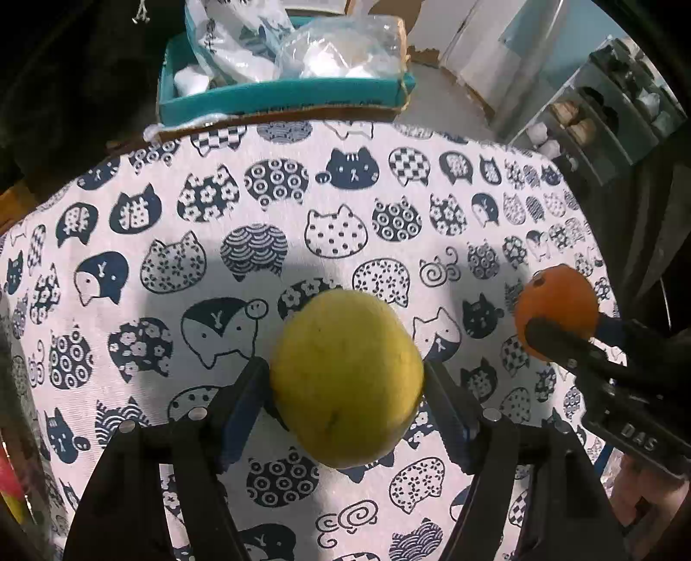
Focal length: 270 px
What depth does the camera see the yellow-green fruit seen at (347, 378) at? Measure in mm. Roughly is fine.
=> 77
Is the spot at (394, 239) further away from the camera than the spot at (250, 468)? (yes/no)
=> Yes.
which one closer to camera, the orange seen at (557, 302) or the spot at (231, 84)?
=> orange seen at (557, 302)
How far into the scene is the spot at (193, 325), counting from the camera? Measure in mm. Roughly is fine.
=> 123
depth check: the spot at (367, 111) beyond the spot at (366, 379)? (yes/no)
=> Yes.
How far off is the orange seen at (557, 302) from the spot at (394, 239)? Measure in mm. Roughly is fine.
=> 117
